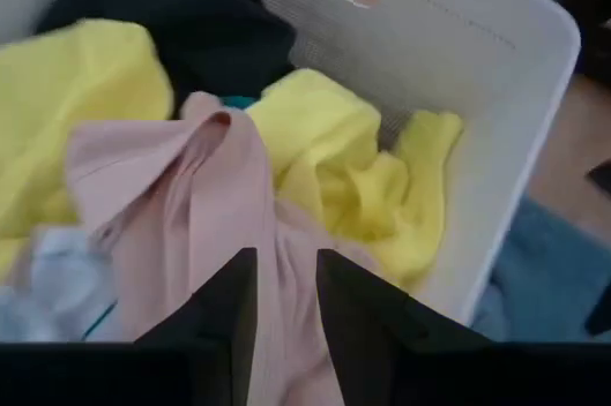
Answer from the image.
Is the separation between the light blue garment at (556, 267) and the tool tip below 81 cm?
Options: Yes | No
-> Yes
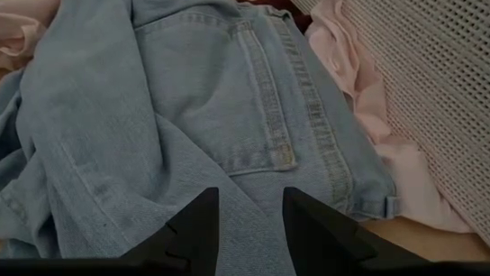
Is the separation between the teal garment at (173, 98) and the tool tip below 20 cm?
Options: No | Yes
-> Yes
